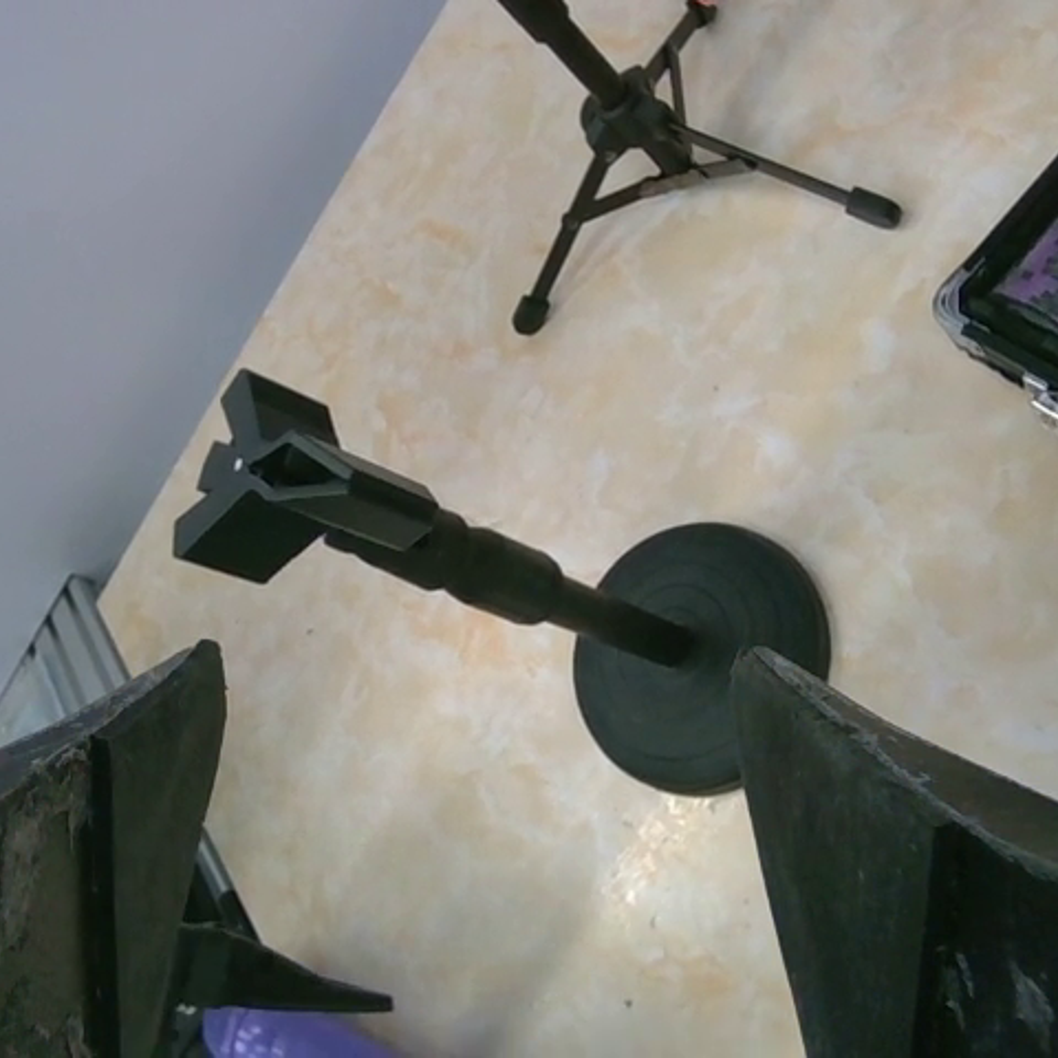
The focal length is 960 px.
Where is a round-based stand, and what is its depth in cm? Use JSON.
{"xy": [706, 574], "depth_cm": 38.3}
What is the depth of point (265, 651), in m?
0.585
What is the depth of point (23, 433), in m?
0.710
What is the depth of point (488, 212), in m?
0.572
